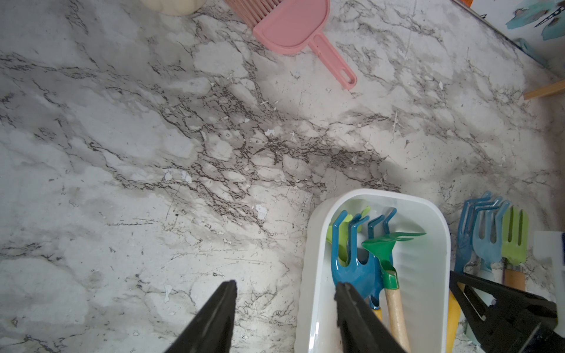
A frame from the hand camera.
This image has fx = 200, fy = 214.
Which way should you move, and how far in each direction, so you point directly at the ridged pink dustpan @ <287, 23>? Roughly is fine. -> right: 0 cm; up: 14 cm
What left-right shift would put the TCP in line with the wooden handle @ <393, 293>? Roughly is fine. -> right: 13 cm
How much up-down offset separates the wooden handle @ <393, 293> from the TCP's approach line in the tool frame? Roughly is fine. -> down: 13 cm
